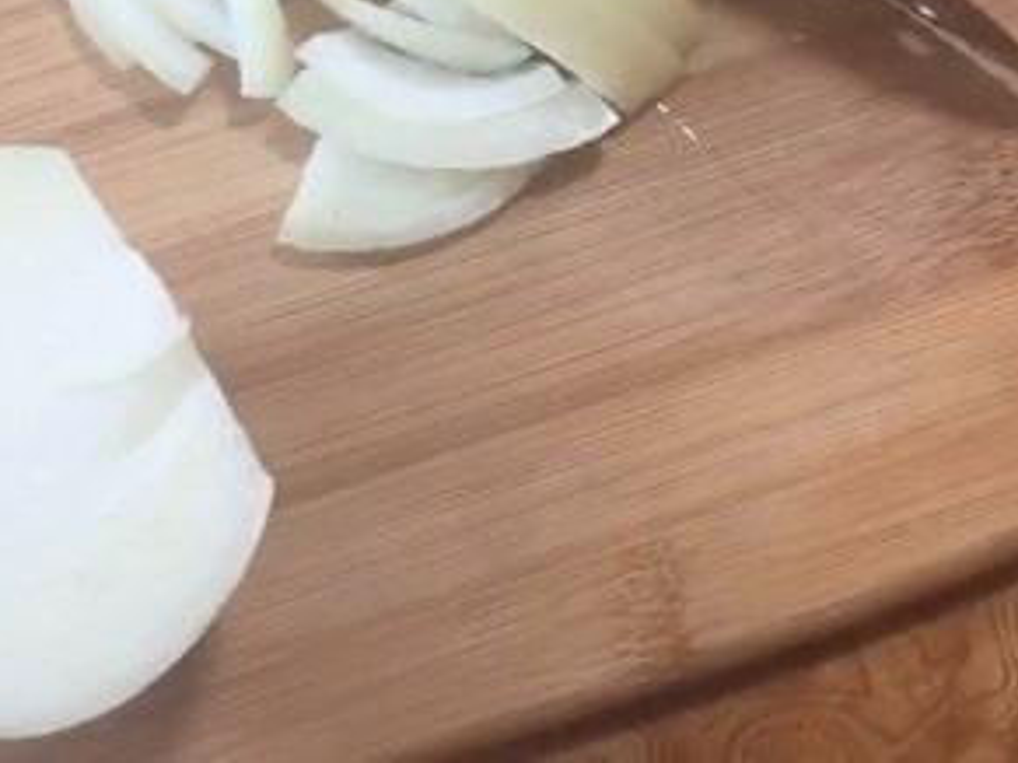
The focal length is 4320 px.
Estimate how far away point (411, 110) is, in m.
0.61
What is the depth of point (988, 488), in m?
0.60
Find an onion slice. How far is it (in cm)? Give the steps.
Pixel: (442, 138)
Edge pixels: (278, 103), (603, 134)
Apparent size = √((603 - 278)² + (134 - 103)²) = 326 px
Actual size ≈ 4.6 cm
Distance from the camera = focal length · actual size / apparent size = 4320 · 4.6 / 326 = 61.0 cm
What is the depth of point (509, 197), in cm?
61.4
